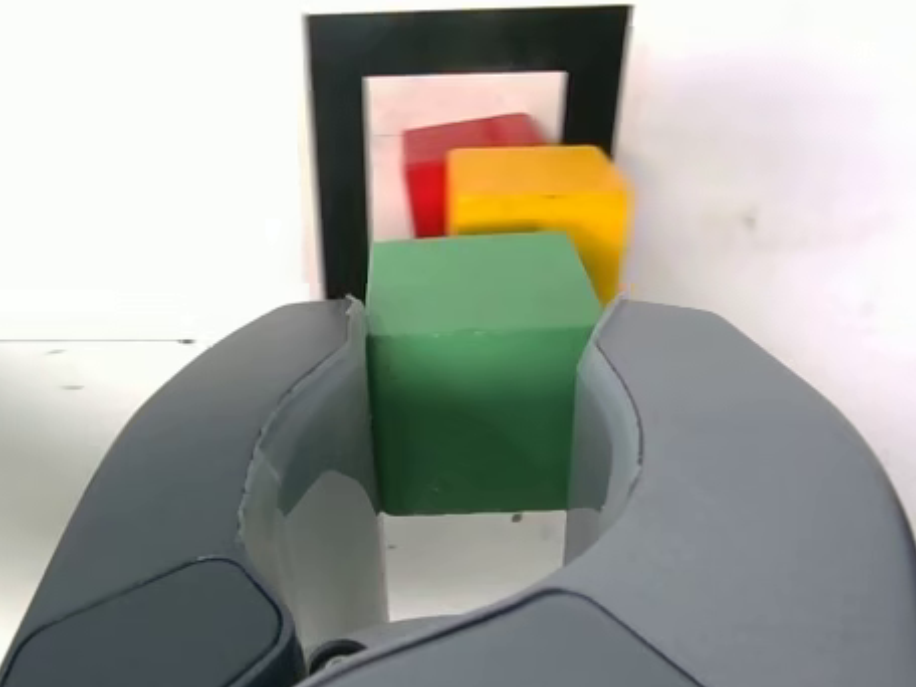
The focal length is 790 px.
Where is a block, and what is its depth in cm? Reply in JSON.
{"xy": [567, 189], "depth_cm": 18.1}
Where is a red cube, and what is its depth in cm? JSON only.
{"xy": [428, 143], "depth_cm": 23.4}
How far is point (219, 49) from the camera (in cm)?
24.1
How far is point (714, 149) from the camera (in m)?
0.250
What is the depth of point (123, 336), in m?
0.295
